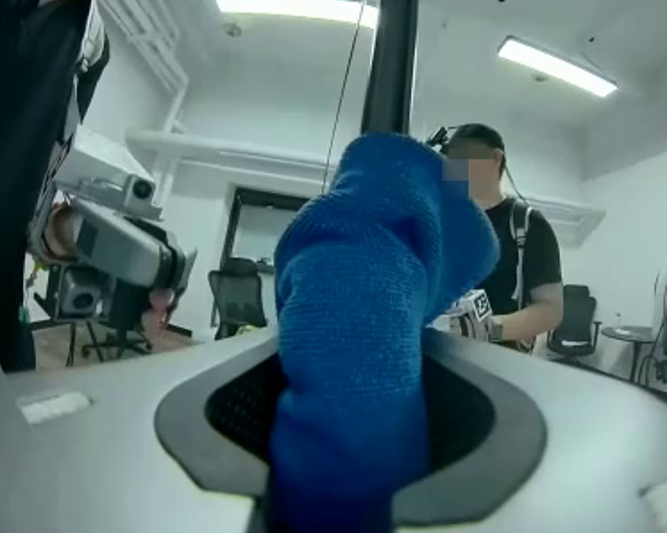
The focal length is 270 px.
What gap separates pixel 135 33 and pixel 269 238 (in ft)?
7.604

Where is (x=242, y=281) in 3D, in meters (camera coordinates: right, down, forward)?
(-0.689, 0.130, 2.063)

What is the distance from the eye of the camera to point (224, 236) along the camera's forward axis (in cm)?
286.5

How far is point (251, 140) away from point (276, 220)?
0.909m

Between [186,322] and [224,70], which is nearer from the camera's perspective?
[224,70]

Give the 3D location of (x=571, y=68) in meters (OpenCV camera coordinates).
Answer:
(1.617, -1.226, 1.080)

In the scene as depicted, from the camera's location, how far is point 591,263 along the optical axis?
2399 millimetres

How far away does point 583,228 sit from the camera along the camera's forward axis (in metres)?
2.469

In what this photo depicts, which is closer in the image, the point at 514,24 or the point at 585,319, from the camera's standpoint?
the point at 514,24

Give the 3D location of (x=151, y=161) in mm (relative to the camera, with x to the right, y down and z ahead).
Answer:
(-1997, -1009, 2490)

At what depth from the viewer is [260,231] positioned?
9.704 feet

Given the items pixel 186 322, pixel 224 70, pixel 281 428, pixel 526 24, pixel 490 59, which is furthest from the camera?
pixel 186 322

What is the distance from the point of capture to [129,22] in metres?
1.230

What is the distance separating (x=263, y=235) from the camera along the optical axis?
2.963 meters

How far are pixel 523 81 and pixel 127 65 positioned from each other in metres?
3.715

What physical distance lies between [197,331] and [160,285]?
3.047 metres

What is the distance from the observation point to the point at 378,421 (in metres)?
0.075

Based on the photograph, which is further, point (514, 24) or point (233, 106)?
point (233, 106)

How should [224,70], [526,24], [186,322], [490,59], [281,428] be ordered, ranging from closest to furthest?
[281,428], [526,24], [490,59], [224,70], [186,322]

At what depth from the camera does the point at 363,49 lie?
1.852 m

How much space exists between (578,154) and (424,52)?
2.321 meters

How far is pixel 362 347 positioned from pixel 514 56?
6.838 feet

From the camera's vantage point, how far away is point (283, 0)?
3.659 feet
